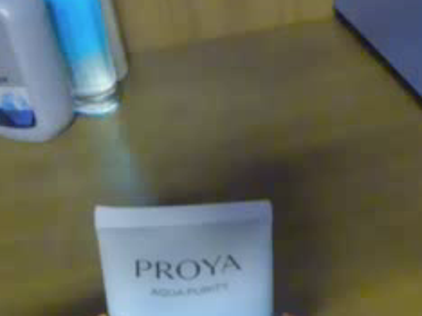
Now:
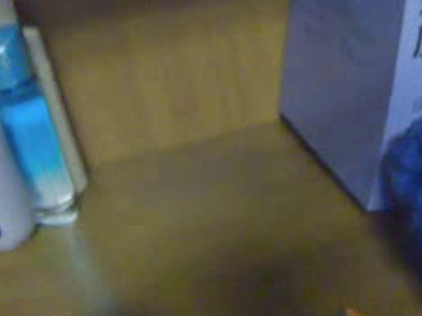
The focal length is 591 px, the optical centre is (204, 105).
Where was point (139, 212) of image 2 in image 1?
[185, 105]
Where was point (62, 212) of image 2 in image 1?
[102, 100]
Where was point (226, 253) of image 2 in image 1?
[286, 153]
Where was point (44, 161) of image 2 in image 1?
[86, 43]
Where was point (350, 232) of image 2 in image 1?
[421, 140]
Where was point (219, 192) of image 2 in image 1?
[274, 88]
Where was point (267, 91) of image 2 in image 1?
out of view
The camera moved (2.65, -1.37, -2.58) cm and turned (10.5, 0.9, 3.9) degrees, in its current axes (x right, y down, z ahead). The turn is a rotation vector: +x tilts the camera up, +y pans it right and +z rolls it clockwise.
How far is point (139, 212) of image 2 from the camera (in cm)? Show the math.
Match in image 1: (185, 105)
Lens distortion: too large to triangulate
Depth by eye ≈ 34.9 cm
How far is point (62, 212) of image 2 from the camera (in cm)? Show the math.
Match in image 1: (102, 100)
Lens distortion: too large to triangulate
Depth by eye ≈ 35.2 cm
